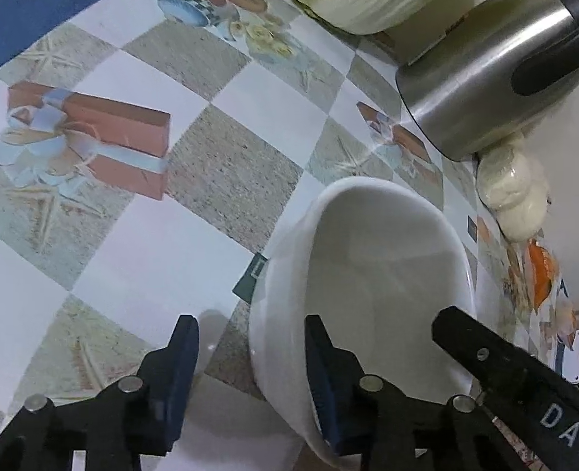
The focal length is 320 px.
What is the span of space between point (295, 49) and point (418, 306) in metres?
0.206

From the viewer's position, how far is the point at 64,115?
120 millimetres

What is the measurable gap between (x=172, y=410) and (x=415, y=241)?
0.130m

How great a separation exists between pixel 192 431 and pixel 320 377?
0.243 feet

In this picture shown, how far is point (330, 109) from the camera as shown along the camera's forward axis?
0.725 ft

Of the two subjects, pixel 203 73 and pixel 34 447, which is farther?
pixel 203 73

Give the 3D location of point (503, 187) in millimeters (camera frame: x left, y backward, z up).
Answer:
(-237, -293, 53)

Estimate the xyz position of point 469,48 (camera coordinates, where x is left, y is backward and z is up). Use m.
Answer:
(-0.173, -0.226, 0.170)

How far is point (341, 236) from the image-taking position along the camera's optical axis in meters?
0.153

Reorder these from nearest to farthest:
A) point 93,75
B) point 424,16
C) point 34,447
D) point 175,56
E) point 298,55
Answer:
point 34,447, point 93,75, point 175,56, point 298,55, point 424,16

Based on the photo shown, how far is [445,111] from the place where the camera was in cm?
27.4

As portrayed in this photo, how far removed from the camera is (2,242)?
9.2cm

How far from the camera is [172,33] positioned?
16.8 centimetres

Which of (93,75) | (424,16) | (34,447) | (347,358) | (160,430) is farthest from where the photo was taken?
(424,16)

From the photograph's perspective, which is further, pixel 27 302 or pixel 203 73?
pixel 203 73

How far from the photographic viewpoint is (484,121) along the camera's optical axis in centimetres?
26.4

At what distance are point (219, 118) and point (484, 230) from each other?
0.297m

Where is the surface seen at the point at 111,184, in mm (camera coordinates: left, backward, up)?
(79, -126, 23)

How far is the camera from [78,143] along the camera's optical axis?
12.1 centimetres

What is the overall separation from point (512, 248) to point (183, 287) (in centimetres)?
41.5

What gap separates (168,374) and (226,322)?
2.31 inches

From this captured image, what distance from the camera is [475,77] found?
9.25 inches

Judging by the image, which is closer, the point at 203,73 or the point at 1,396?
the point at 1,396
